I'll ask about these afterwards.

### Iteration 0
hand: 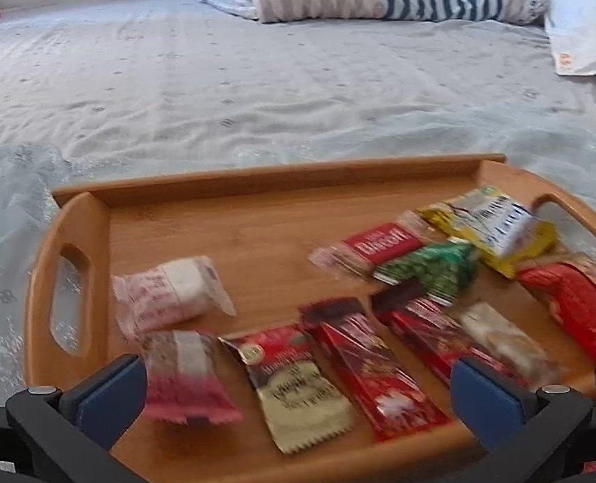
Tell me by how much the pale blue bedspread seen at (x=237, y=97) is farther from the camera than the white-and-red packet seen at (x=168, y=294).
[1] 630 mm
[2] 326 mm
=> 2
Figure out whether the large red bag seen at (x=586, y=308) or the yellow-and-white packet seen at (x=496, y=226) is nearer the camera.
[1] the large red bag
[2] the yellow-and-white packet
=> 1
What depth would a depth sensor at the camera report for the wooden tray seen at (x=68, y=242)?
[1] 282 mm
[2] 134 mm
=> 1

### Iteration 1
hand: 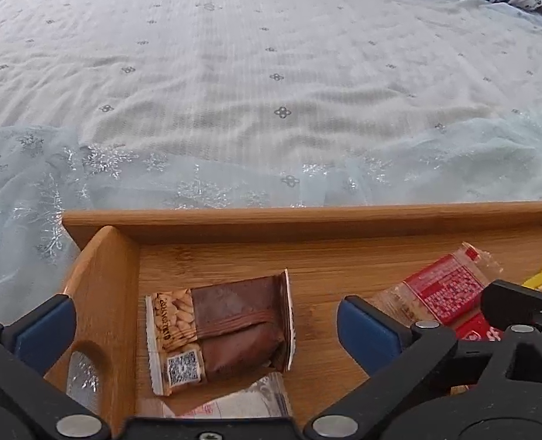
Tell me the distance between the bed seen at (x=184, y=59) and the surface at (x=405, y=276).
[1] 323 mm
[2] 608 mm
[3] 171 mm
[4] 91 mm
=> 1

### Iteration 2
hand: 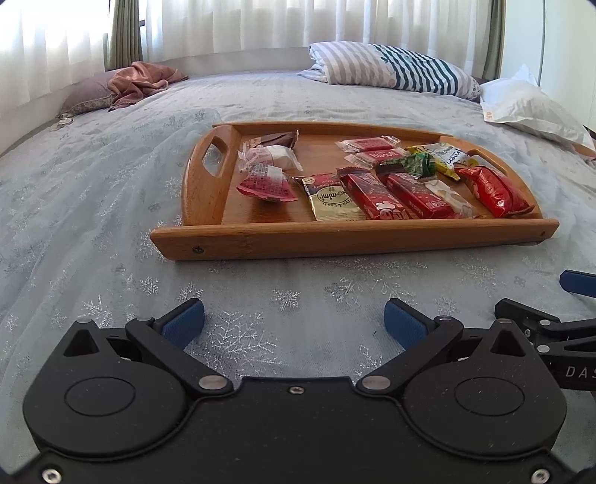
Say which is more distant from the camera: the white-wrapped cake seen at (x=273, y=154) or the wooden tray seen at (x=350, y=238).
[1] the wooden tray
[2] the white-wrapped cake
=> 2
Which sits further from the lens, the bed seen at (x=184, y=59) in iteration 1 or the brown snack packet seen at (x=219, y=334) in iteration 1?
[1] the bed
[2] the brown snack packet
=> 1
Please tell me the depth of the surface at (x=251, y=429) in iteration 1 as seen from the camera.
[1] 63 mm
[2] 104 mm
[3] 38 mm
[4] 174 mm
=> 1
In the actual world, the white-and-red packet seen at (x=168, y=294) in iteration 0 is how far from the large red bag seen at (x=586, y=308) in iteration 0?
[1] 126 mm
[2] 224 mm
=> 2
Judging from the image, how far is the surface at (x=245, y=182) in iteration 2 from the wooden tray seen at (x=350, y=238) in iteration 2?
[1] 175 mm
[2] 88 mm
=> 2
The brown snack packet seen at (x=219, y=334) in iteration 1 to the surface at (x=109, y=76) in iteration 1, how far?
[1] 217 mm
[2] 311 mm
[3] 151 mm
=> 2
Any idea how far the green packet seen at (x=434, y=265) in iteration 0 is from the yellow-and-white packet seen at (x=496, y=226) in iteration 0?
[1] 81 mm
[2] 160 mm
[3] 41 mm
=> 1
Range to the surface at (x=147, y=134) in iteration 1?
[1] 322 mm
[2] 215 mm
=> 1
